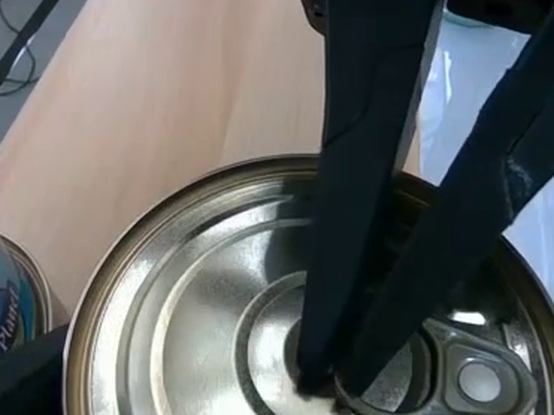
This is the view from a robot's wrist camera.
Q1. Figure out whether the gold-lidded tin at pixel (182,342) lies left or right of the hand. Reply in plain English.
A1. Pretty sure it's left.

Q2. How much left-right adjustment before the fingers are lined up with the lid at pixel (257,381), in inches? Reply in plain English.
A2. From here, 0.4 inches to the left.

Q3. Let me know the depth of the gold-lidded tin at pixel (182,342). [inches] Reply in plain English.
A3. Around 3.4 inches.

